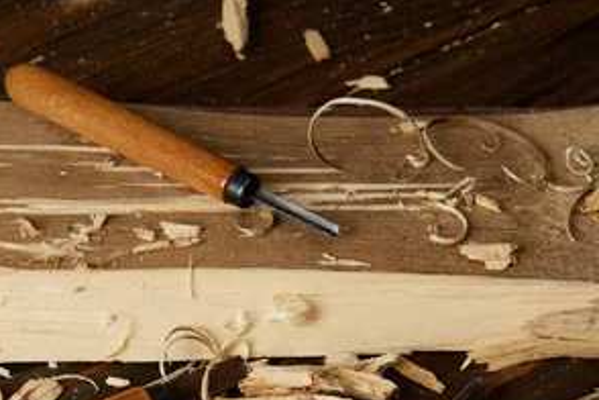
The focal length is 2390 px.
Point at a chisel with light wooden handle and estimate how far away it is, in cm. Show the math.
Pixel: (147, 141)
Edge pixels: (9, 76), (335, 231)
Apparent size = √((335 − 9)² + (231 − 76)²) = 361 px
Physical size ≈ 16.3 cm
Depth = focal length × physical size ÷ apparent size = 2390 × 16.3 ÷ 361 = 107.9 cm
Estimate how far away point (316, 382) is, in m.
1.041
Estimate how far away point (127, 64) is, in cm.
120.5
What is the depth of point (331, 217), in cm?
107.0
